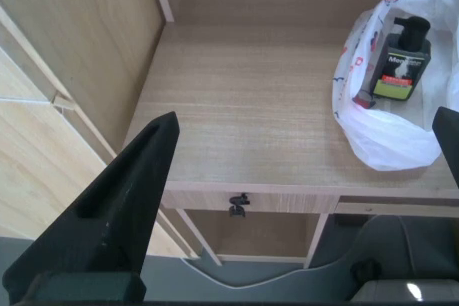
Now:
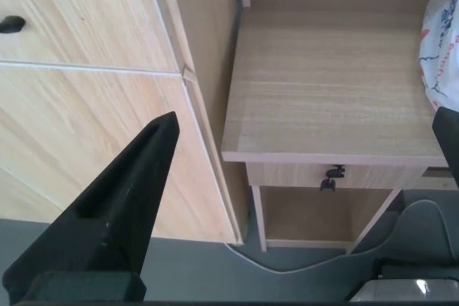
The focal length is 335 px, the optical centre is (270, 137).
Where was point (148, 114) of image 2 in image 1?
[38, 139]
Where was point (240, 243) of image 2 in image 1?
[195, 257]
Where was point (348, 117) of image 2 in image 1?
[252, 141]
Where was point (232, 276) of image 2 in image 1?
[185, 291]
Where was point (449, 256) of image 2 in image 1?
[410, 271]
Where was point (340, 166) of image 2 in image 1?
[244, 194]
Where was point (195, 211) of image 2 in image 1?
hidden
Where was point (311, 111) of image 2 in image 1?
[214, 135]
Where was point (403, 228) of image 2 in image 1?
[364, 242]
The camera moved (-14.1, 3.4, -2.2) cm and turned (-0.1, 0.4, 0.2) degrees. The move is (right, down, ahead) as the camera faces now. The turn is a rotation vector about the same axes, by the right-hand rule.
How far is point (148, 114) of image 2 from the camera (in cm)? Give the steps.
In image 1: (38, 139)
Lens distortion: small
Without the rotation = (38, 139) rotated by (0.1, -0.4, -0.2) degrees = (35, 139)
Shift in x = 35 - 148 = -113 px
Pixels from centre = 35 - 270 = -235 px
Depth = (focal length · move right - pixels from centre · move ahead) / shift = (335 · (-14.1) - (-235) · (-2.2)) / (-113) = (-4723.5 - 517) / (-113) = -5240.5 / (-113) = 46.4 cm
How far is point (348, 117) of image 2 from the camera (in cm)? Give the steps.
In image 1: (252, 141)
Lens distortion: small
Without the rotation = (252, 141) rotated by (0.1, -0.4, -0.2) degrees = (250, 140)
Shift in x = 250 - 348 = -98 px
Pixels from centre = 250 - 270 = -20 px
Depth = (focal length · move right - pixels from centre · move ahead) / shift = (335 · (-14.1) - (-20) · (-2.2)) / (-98) = (-4723.5 - 44) / (-98) = -4767.5 / (-98) = 48.6 cm
